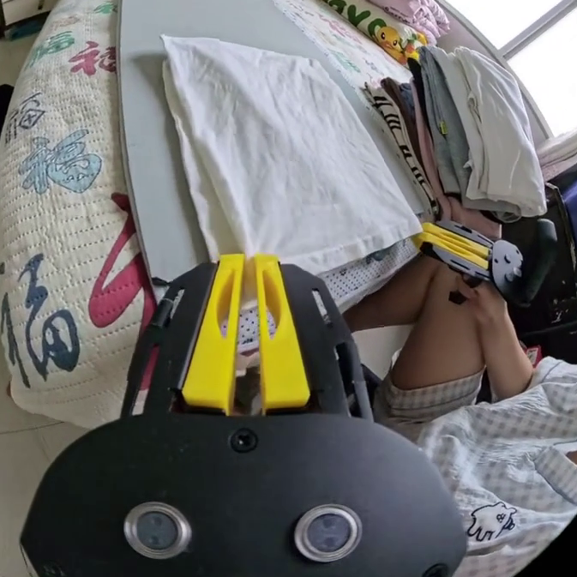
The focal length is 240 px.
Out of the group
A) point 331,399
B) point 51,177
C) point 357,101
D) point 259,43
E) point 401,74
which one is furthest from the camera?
point 401,74

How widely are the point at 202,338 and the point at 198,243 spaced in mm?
121

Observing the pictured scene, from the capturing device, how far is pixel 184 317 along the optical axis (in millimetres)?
82

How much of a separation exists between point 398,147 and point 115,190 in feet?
1.721

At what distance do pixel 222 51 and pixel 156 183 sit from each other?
0.215m

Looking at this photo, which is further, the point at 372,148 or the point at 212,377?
the point at 372,148

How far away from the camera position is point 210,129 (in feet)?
0.606

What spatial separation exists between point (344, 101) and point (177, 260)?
338 mm

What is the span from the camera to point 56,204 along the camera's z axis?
0.124 meters

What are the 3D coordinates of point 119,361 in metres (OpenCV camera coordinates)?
(-0.116, 0.057, 0.140)

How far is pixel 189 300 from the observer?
8.8 centimetres

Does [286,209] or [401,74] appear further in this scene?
[401,74]

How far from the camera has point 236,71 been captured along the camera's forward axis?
0.657 ft

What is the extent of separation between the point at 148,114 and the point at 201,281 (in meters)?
0.205

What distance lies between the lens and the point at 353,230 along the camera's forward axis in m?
0.245

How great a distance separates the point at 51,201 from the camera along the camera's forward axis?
4.79 inches

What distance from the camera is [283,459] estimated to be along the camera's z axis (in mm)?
48

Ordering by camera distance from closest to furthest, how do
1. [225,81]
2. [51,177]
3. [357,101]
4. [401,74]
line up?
[51,177], [225,81], [357,101], [401,74]

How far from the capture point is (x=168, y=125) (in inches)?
6.93

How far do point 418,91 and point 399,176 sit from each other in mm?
268

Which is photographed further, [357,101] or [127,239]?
[357,101]

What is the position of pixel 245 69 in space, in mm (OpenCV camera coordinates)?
(-42, -267, 211)

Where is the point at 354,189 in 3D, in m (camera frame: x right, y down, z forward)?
(0.080, -0.112, 0.259)
